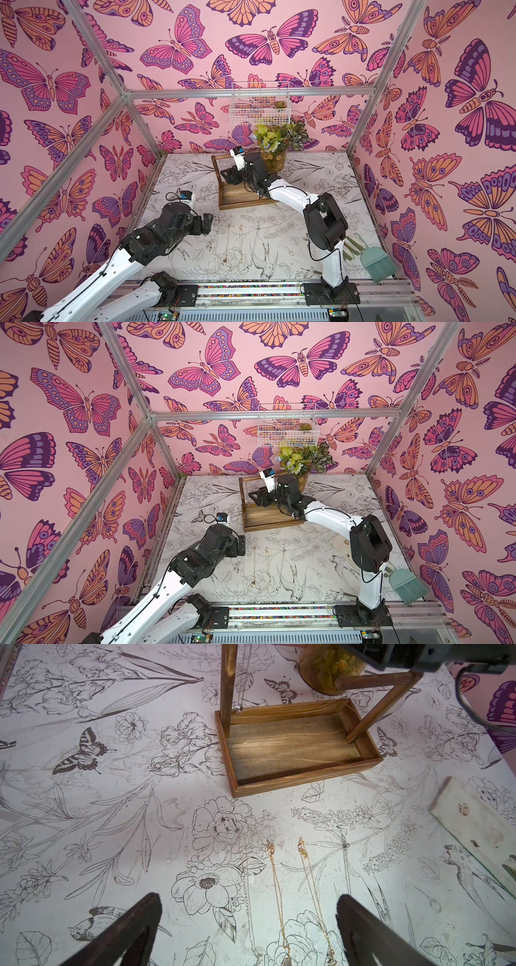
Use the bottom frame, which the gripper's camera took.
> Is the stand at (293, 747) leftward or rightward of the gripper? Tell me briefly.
From what I can see, right.
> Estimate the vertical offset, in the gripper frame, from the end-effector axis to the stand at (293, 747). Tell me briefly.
Nudge it 14 millimeters up.
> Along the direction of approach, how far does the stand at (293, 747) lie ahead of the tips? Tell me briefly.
Approximately 317 millimeters.
